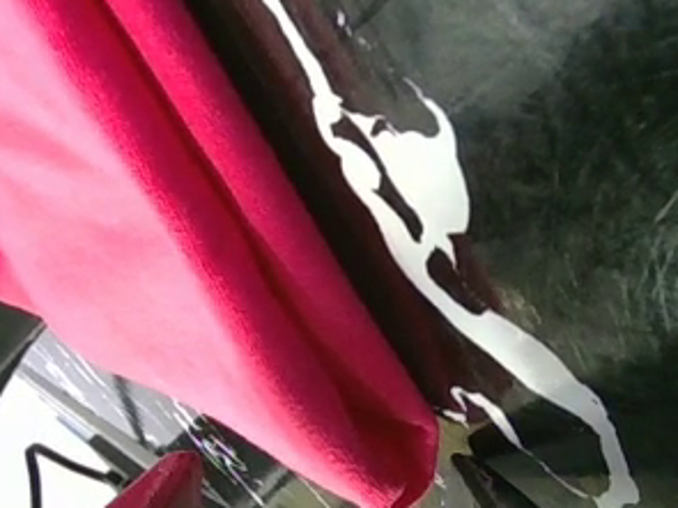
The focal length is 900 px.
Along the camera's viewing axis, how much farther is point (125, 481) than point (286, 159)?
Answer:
20.4 in
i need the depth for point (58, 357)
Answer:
19.4 in
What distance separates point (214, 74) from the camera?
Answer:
4.2 in
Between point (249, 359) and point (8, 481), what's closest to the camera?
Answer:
point (249, 359)
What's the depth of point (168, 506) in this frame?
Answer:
4.5 in
